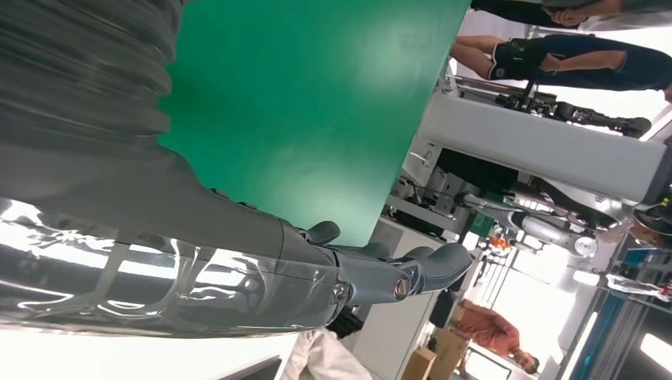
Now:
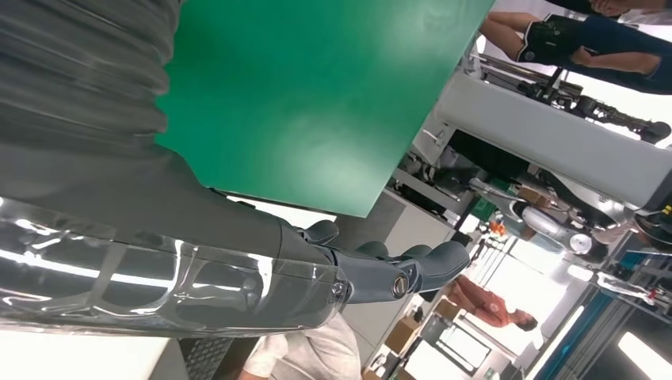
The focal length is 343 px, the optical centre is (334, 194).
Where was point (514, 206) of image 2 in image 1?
[513, 217]
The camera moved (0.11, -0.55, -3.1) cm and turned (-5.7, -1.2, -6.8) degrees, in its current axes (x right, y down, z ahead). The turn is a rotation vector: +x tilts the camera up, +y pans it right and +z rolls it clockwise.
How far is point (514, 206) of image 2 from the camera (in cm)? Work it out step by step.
In image 1: (513, 217)
Lens distortion: small
Without the rotation = (513, 217) rotated by (5.7, 1.2, 6.8) degrees = (519, 205)
Shift in x = 519 - 514 = 5 px, too small to triangulate
Depth by eye: about 157.1 cm
